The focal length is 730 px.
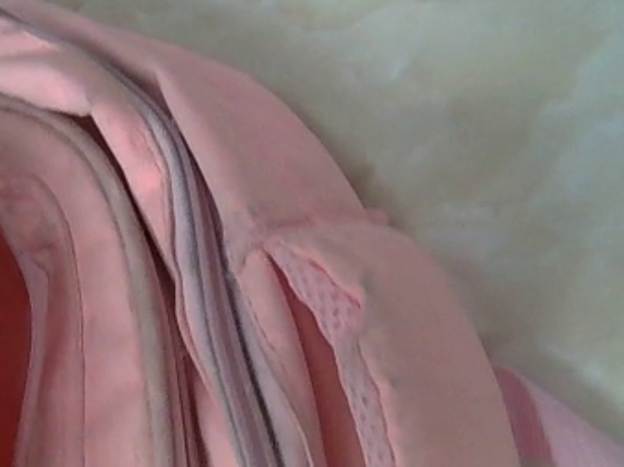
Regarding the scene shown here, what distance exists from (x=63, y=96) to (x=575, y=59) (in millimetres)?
129

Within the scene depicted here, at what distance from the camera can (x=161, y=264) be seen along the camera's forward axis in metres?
0.175

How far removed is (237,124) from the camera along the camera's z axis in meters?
0.179

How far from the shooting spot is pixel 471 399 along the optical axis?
151 millimetres

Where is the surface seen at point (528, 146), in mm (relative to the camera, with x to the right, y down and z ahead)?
(55, -22, 191)

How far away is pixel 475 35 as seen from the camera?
202mm

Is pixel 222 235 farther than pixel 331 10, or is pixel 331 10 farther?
pixel 331 10

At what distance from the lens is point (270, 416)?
0.147 meters

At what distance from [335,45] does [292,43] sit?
15mm

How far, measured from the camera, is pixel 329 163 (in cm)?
19.4

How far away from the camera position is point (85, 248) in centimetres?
18.0

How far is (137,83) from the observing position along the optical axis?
18.5cm

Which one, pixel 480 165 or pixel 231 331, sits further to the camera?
pixel 480 165

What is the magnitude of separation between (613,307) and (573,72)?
0.193 feet

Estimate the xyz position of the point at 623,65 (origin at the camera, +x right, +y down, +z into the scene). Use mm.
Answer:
(75, -40, 184)

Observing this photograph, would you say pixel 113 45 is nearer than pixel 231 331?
No

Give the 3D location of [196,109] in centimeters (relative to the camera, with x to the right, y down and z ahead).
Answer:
(-2.8, -2.9, 17.4)

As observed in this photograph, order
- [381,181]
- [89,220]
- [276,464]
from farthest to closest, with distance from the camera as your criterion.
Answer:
[381,181] > [89,220] > [276,464]

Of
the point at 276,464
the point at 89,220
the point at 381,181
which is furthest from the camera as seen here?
the point at 381,181

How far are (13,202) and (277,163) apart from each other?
0.243ft

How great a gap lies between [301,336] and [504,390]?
0.204 feet

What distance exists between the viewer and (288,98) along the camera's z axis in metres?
0.225
